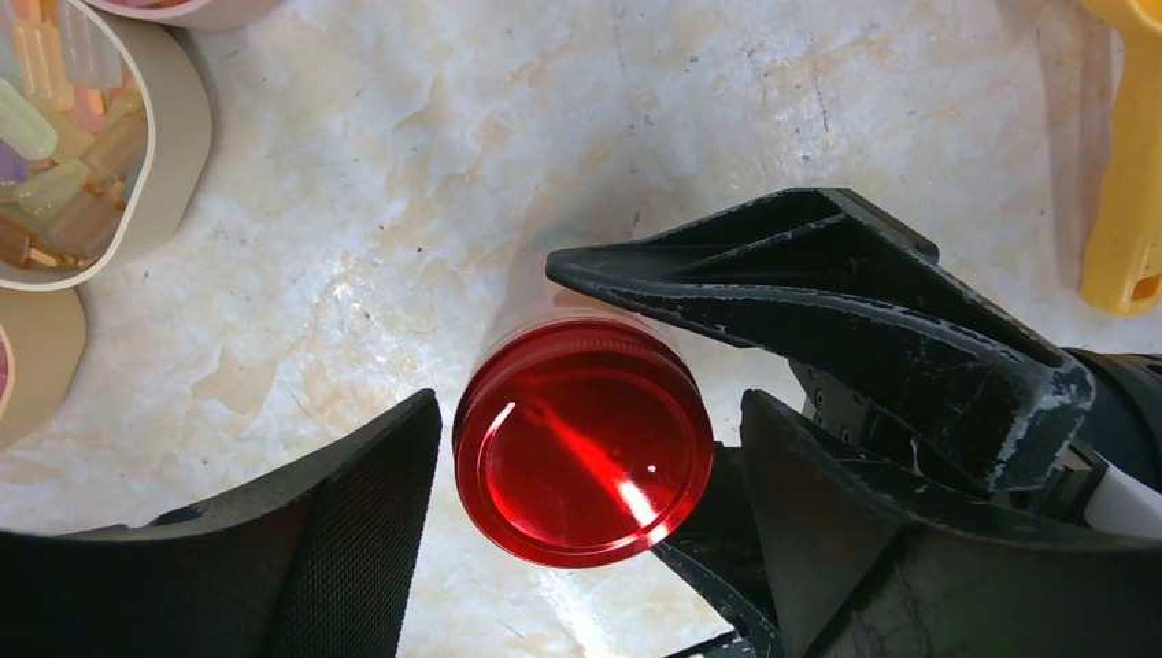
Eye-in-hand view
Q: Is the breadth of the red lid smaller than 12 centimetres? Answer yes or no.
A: yes
